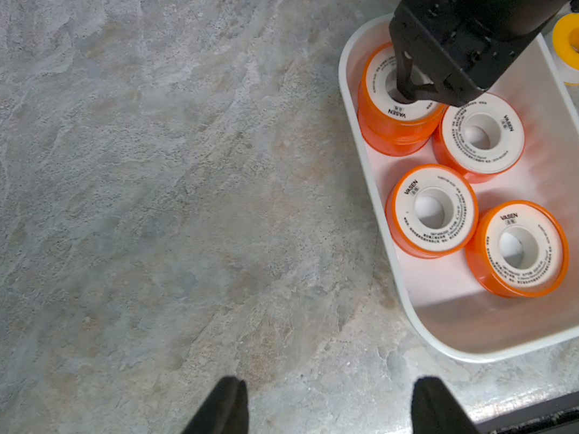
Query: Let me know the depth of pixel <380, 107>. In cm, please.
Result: 26.6 centimetres
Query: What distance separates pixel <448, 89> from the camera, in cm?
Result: 19.4 centimetres
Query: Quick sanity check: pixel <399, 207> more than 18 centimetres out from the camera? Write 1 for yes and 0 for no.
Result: 1
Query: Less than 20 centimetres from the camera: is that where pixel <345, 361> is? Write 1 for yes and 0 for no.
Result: 0
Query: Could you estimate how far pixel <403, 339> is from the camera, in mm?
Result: 289 millimetres
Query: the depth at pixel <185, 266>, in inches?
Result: 12.4 inches
